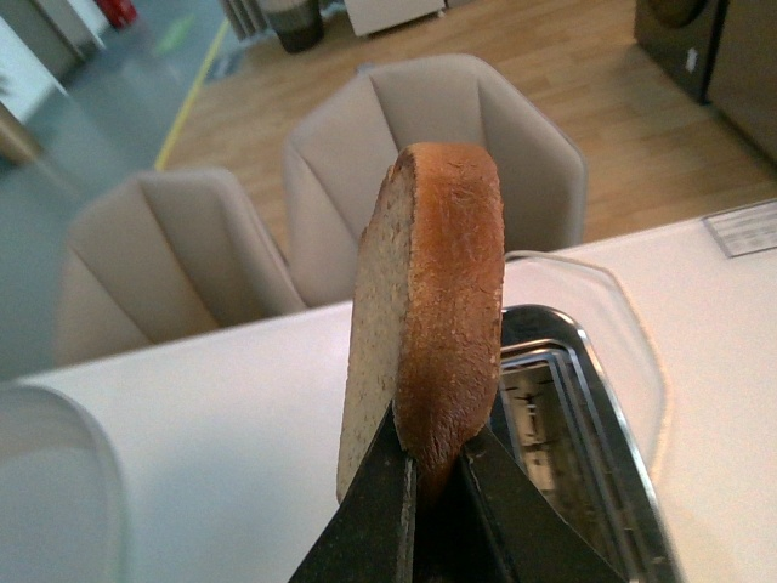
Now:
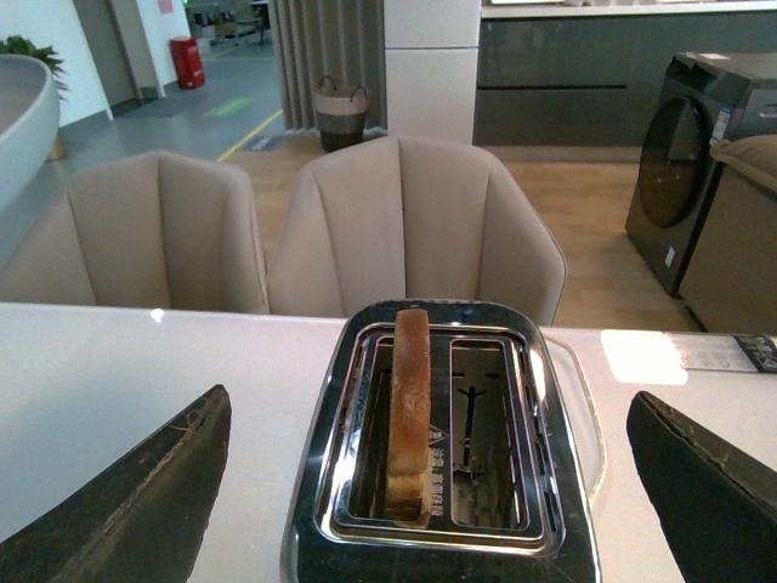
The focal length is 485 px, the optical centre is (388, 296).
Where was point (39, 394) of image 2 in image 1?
[140, 454]
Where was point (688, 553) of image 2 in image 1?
on the gripper
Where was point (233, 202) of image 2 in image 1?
[230, 209]
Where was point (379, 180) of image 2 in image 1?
[365, 131]
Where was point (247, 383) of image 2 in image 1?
[311, 393]
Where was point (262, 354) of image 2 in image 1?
[315, 356]
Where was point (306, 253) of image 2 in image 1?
[318, 234]
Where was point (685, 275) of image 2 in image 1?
[711, 78]
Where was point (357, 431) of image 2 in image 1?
hidden
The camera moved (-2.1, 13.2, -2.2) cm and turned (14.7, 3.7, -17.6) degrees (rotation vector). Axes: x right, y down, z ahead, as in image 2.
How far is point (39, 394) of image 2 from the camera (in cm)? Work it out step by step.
Same point in image 1: (140, 454)
Lens distortion: small
With the camera's turn undone = (140, 454) rotated by (-14.7, -3.7, 17.6) degrees = (7, 510)
Shift in y = 510 − 394 = 116 px
Pixels from centre = 510 − 296 = 214 px
Depth = (focal length × move down − pixels from centre × move ahead) / shift = (485 × 13.2 − 214 × (-2.2)) / 116 = (6402 − (-470.8)) / 116 = 6872.8 / 116 = 59.2 cm
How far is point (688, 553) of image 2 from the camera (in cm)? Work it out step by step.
Same point in image 1: it moves with the camera, so can't triangulate
Depth ≈ 8.2 cm
